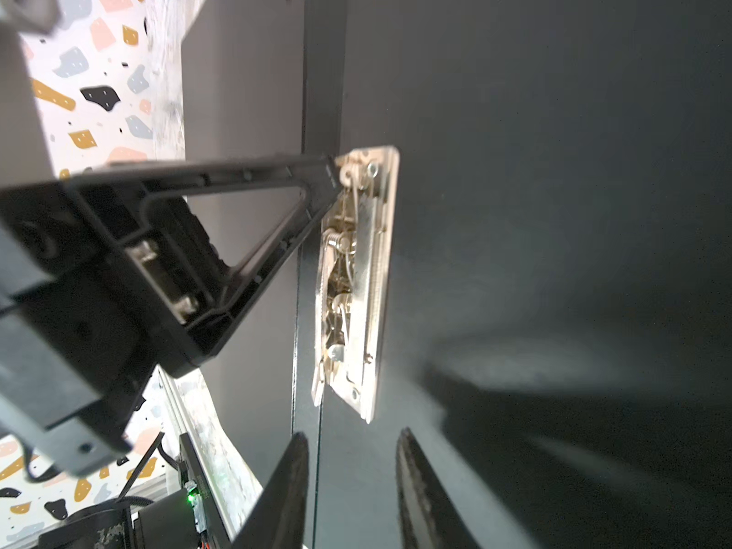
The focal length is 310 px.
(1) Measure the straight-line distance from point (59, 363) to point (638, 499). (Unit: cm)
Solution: They're about 13.1 cm apart.
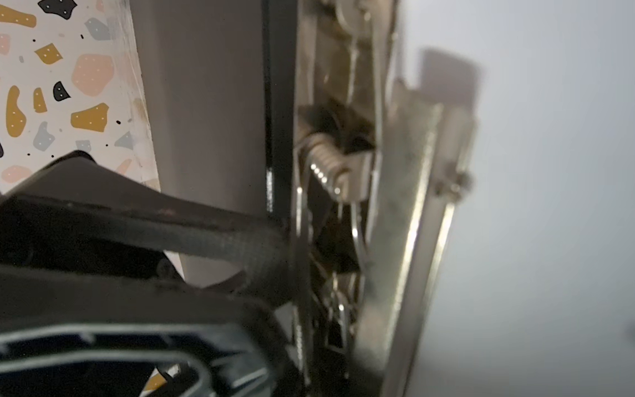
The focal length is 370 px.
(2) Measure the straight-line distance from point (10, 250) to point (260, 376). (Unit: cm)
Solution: They're about 7.5 cm apart.
